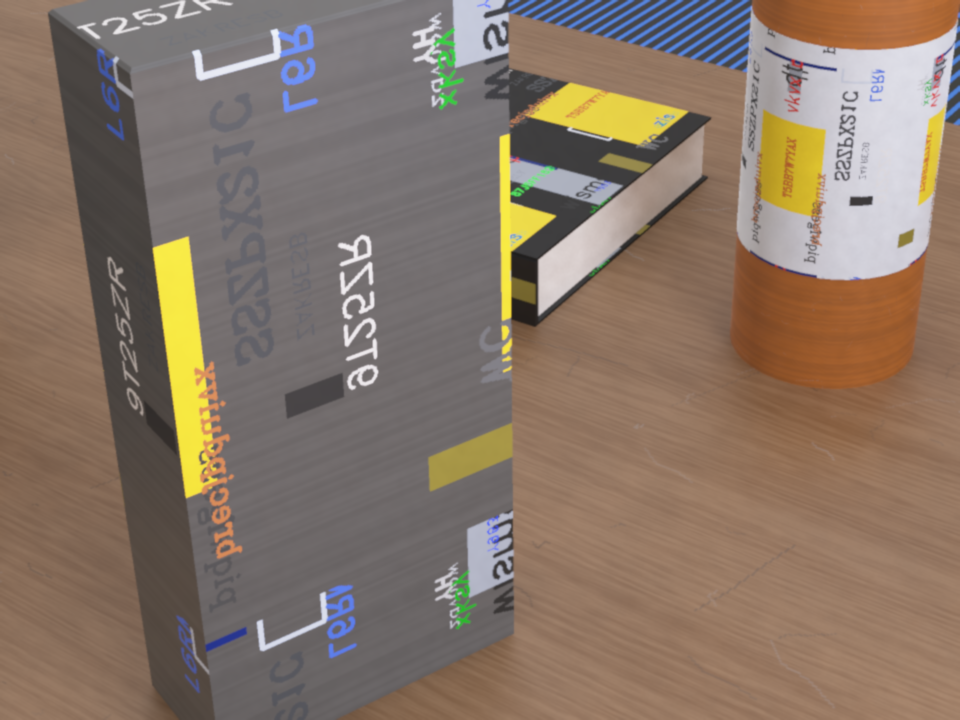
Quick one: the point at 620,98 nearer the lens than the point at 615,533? No.
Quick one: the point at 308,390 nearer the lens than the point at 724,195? Yes.
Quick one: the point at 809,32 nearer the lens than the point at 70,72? No.
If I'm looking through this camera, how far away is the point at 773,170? Approximately 54.2 cm.
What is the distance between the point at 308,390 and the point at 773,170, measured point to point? Approximately 20.3 cm.
